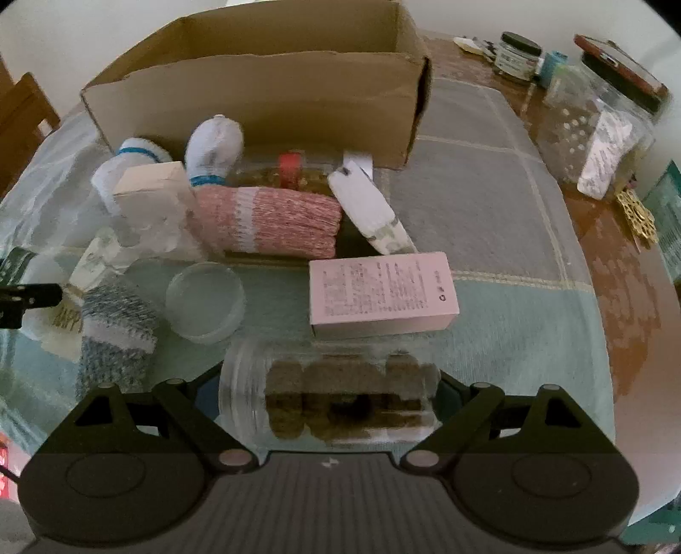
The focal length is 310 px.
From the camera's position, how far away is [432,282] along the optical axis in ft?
0.546

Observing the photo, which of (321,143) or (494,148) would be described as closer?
(321,143)

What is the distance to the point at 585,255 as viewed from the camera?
21.1cm

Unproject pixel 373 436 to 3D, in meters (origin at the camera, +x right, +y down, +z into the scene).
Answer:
(0.016, 0.055, 0.112)

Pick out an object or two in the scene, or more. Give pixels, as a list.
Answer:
- clear jar (330, 399)

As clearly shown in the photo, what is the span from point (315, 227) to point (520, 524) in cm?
15.3

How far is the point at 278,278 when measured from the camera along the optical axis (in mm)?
204

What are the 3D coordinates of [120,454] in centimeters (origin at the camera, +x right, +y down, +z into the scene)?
(-4.3, 3.3, 4.8)

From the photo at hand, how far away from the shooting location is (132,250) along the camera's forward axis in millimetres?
202

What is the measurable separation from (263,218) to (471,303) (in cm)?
13.9

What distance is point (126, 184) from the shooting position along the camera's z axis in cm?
14.5

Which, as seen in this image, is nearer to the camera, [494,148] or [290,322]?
[290,322]

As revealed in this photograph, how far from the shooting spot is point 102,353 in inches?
5.59

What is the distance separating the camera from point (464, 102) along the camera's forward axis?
31.2 centimetres

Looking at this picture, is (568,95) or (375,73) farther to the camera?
(568,95)

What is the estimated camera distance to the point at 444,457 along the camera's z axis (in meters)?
0.055

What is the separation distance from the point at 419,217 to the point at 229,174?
0.460ft

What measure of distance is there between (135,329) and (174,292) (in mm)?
49
